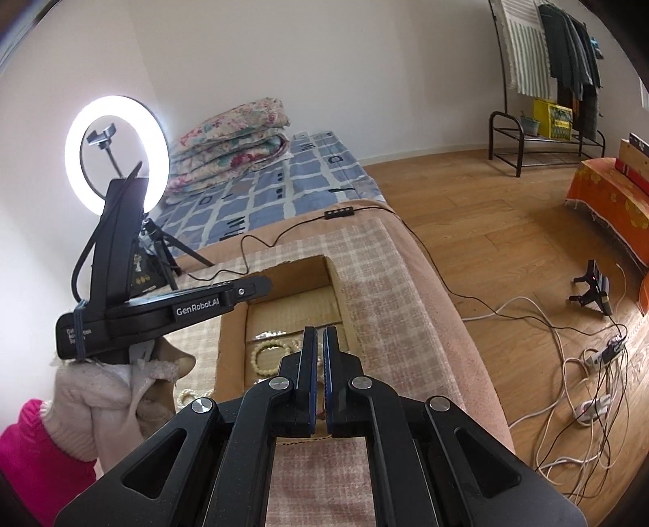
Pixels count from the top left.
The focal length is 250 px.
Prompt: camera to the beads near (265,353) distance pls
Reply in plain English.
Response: Its depth is about 34.4 cm.

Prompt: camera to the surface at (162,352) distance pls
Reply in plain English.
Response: Its depth is about 13.6 cm.

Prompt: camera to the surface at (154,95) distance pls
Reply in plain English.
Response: Its depth is about 103.9 cm.

